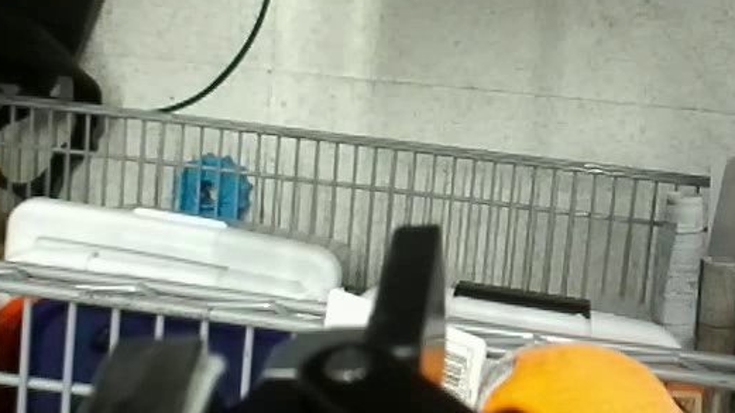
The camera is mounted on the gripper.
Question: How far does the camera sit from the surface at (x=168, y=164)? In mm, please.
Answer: About 1211 millimeters

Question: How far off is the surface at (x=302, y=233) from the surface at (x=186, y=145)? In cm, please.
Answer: About 16.5 centimeters

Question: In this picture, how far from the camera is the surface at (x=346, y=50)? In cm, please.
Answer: About 118.8 centimeters

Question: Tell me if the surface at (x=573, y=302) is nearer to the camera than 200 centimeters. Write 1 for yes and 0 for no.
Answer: 1

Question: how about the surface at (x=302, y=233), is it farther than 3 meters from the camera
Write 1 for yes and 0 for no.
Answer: 0

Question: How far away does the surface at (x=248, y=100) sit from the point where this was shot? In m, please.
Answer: About 1.224 meters

